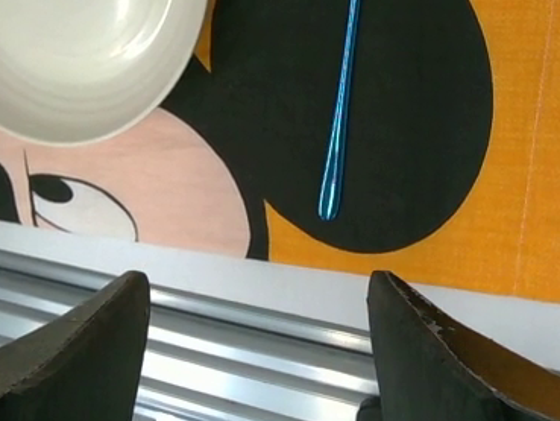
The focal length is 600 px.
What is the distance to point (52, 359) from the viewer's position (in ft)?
0.289

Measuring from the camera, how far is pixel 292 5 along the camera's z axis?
0.276 m

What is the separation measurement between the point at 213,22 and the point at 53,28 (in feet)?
0.315

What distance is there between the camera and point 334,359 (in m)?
0.338

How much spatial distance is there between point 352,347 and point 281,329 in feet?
0.138

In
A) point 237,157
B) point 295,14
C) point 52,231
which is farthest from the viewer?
point 52,231

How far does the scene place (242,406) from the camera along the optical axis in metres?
0.371

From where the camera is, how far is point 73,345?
9.4 cm

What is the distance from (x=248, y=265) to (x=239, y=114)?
0.085 metres

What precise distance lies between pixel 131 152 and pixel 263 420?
181 millimetres

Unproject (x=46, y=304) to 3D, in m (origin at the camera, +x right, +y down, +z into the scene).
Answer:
(-0.158, 0.064, 0.400)

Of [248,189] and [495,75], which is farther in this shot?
[248,189]

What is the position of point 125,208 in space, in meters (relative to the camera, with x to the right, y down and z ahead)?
(-0.090, -0.001, 0.346)

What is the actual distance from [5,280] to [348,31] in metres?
0.291

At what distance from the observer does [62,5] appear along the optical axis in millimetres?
314

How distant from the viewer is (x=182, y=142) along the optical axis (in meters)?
0.319

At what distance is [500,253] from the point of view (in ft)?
0.925

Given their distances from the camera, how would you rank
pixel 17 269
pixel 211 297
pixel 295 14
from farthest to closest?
pixel 17 269 → pixel 211 297 → pixel 295 14

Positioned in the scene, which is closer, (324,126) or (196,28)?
(196,28)

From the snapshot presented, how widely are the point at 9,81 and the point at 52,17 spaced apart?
4.8 centimetres

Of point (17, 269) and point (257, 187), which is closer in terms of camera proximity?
point (257, 187)

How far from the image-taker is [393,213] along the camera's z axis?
293mm

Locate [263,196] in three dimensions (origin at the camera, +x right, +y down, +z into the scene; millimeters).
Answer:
(-9, -7, 314)
